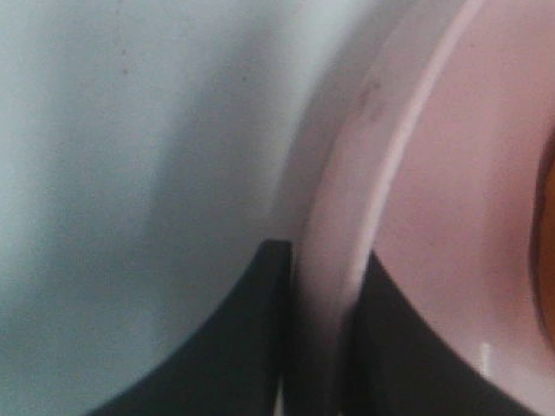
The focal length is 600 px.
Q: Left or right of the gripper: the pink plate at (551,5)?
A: Easy: right.
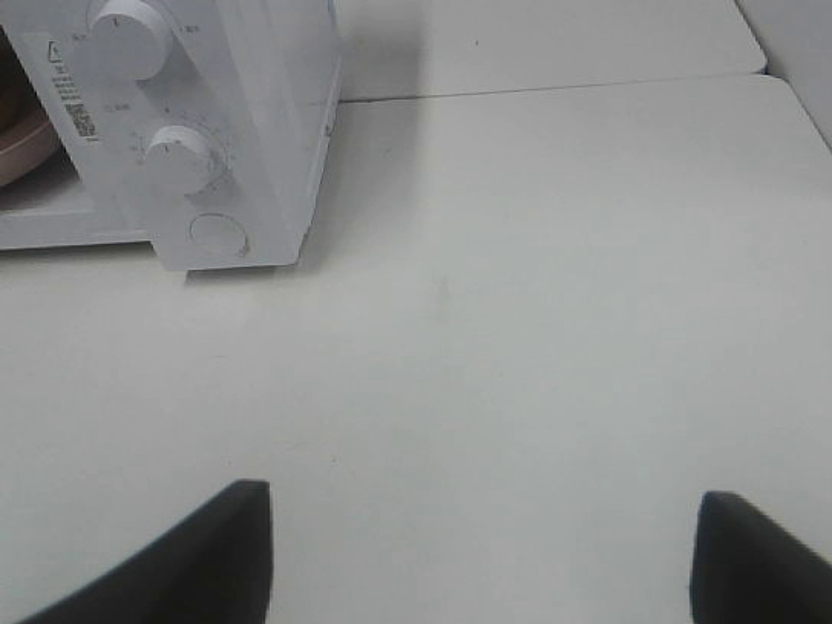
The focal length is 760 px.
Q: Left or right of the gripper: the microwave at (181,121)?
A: Easy: left.
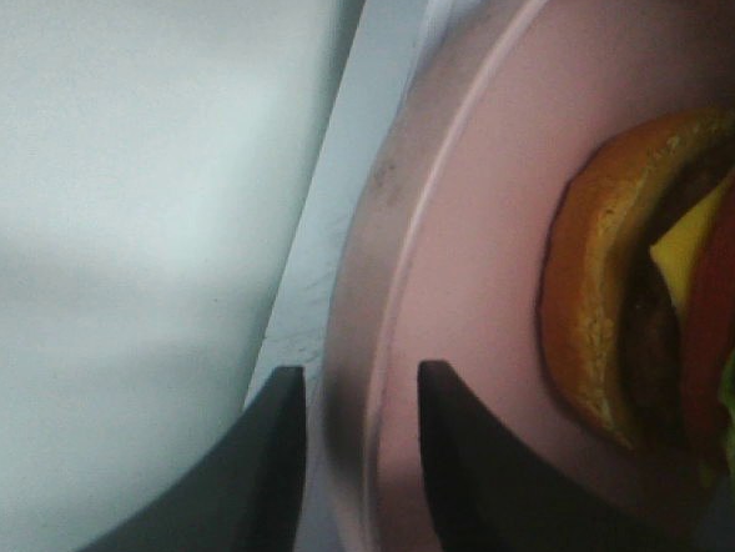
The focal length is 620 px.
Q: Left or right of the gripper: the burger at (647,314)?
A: Easy: right.
